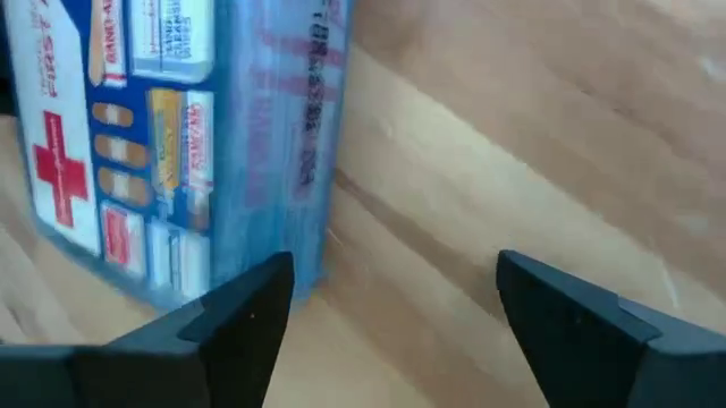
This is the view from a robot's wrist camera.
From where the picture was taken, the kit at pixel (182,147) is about 10.3 centimetres away.
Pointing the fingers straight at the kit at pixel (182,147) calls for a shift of 6.1 centimetres to the left and 3.5 centimetres up.
